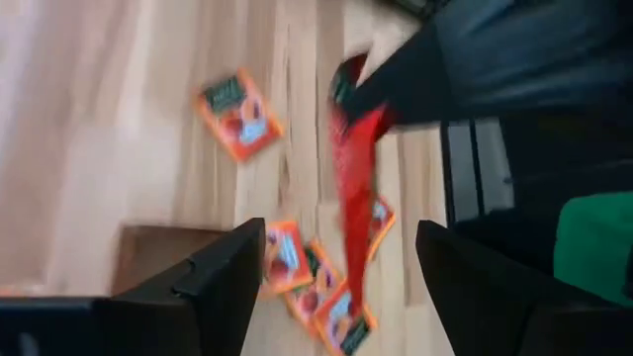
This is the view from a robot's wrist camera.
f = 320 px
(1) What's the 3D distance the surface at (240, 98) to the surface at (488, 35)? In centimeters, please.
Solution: Approximately 27.2 cm.
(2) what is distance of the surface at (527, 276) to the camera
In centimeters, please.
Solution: 6.9 cm, roughly.
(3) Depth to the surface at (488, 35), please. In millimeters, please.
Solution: Maybe 75 mm.
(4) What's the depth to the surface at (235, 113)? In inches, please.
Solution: The camera is 12.2 in from the surface at (235, 113).
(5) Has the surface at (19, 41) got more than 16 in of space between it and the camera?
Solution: no
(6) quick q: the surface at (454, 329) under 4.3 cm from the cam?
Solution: no
